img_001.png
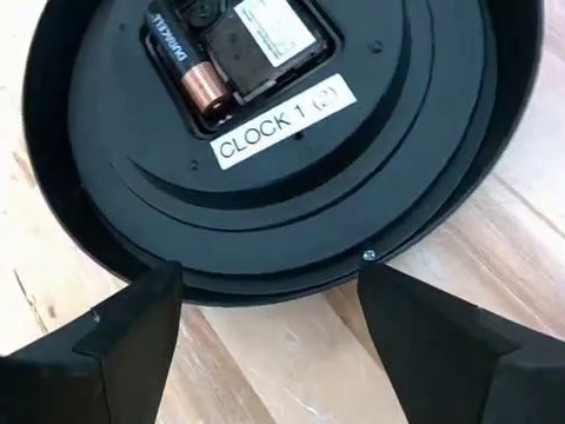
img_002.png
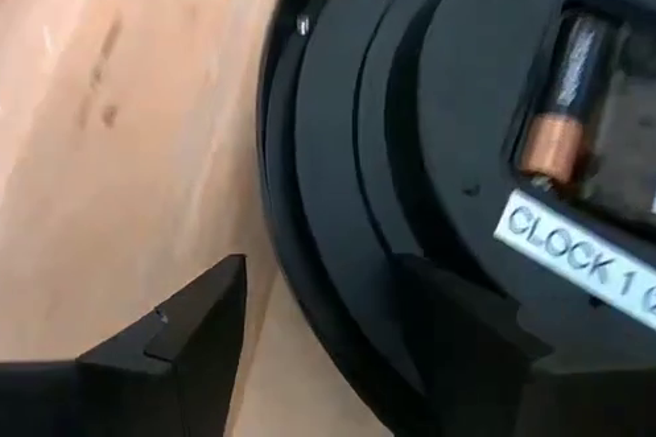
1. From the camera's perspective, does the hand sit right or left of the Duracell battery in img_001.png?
right
